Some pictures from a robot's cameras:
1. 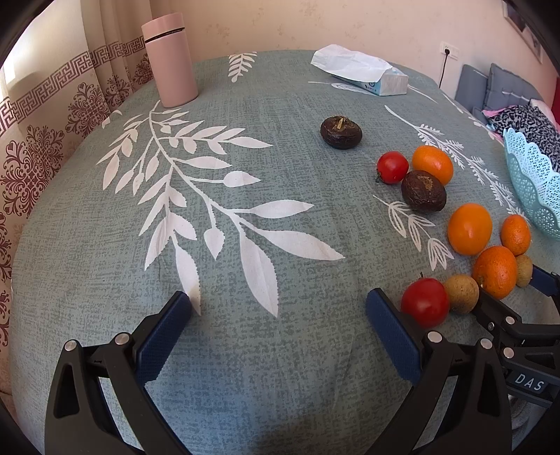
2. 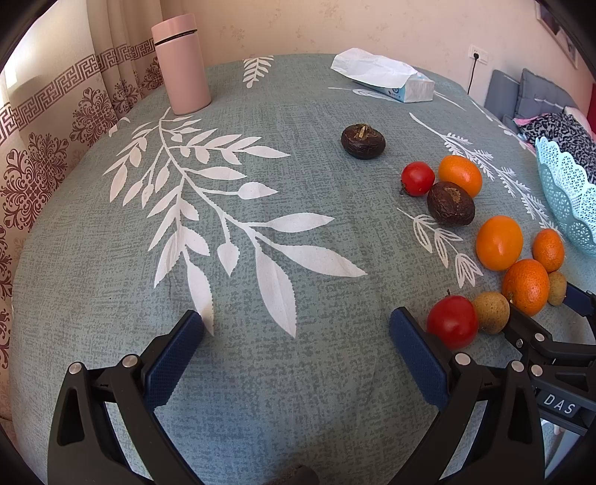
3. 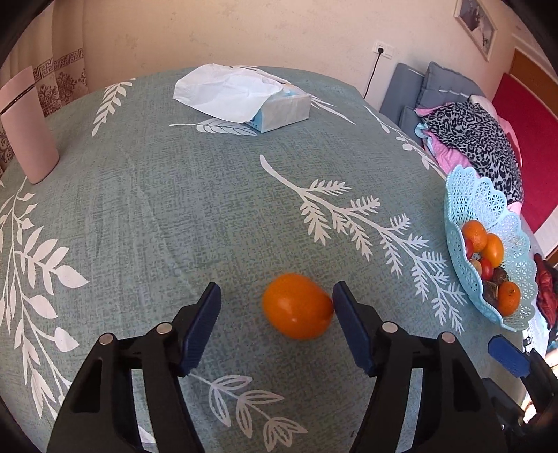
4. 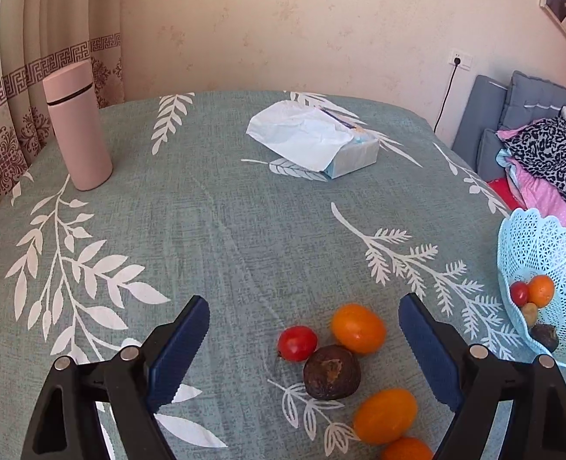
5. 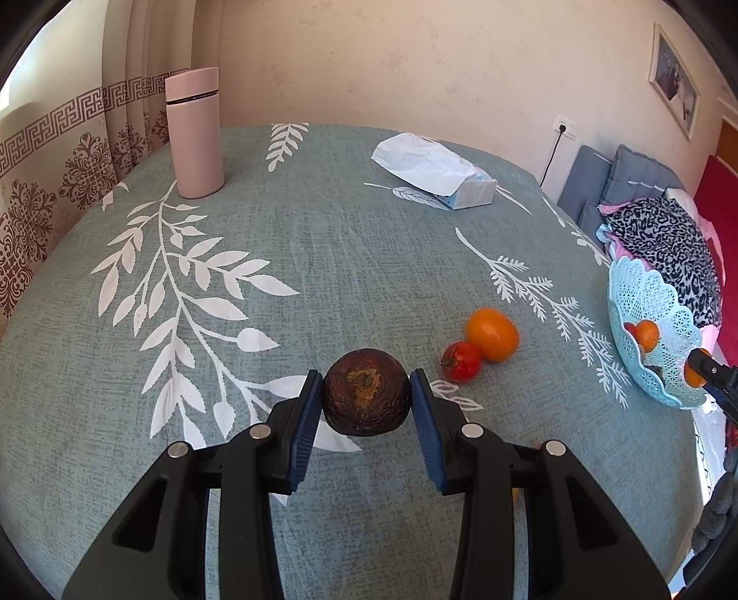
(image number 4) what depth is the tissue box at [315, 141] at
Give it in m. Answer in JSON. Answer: {"estimate_m": 0.299}
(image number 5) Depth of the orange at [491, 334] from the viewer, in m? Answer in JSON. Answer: {"estimate_m": 0.184}
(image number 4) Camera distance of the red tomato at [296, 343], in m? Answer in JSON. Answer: {"estimate_m": 0.168}
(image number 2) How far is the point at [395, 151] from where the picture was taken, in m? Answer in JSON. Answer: {"estimate_m": 0.193}
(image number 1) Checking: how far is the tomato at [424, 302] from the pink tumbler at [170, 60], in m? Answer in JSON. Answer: {"estimate_m": 0.386}
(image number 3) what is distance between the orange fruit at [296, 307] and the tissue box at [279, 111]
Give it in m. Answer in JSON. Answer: {"estimate_m": 0.215}
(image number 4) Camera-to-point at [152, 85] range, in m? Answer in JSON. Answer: {"estimate_m": 0.838}
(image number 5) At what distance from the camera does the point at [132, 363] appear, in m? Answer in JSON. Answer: {"estimate_m": 0.145}
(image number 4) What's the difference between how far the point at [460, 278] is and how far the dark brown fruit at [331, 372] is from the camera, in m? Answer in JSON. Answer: {"estimate_m": 0.082}
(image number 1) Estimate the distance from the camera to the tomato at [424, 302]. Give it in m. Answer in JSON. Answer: {"estimate_m": 0.085}
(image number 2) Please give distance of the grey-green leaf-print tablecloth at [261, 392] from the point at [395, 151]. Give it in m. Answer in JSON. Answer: {"estimate_m": 0.219}
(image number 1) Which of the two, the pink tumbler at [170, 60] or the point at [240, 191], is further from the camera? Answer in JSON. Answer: {"estimate": "pink tumbler at [170, 60]"}
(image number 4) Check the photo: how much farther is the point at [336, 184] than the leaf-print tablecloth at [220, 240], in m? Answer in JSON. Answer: {"estimate_m": 0.068}
